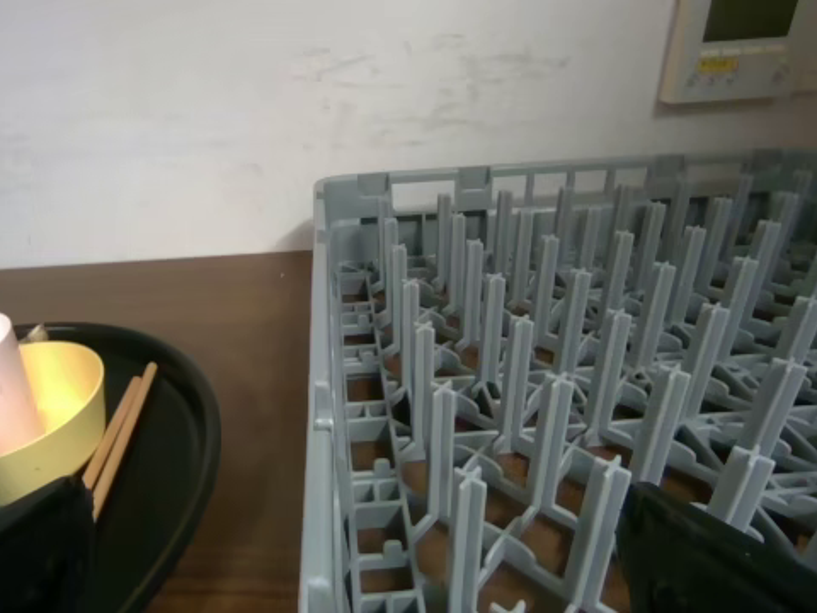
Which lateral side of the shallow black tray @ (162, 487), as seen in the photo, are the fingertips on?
right
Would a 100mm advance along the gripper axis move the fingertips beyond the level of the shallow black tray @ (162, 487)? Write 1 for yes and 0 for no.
0
